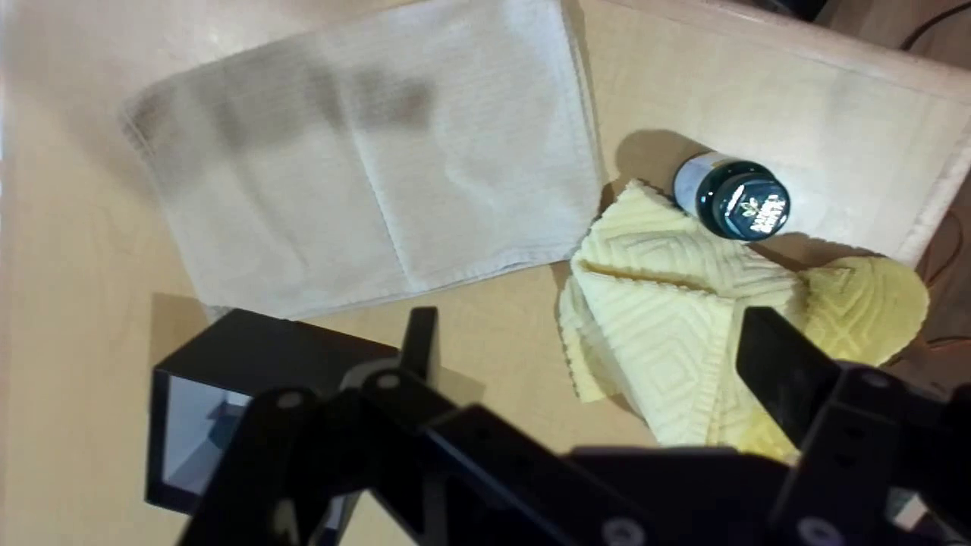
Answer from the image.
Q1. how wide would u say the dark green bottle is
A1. 4.8 centimetres

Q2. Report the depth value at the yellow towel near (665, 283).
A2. 39.4 centimetres

